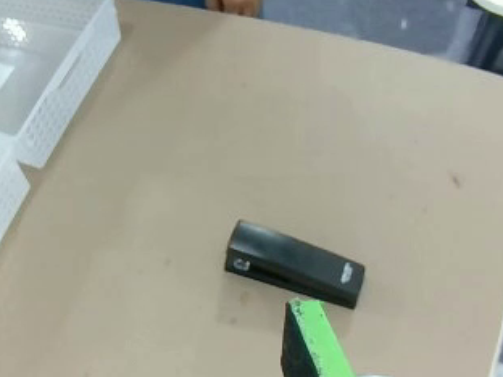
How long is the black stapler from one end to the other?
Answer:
11.2 cm
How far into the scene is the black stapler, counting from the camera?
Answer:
45.7 cm
